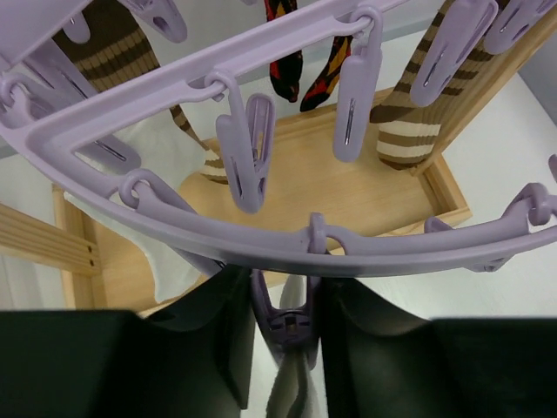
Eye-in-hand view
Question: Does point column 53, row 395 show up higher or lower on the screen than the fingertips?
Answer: lower

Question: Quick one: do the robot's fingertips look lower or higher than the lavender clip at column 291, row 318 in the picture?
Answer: higher

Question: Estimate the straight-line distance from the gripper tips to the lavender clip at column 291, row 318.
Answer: 0.04 meters

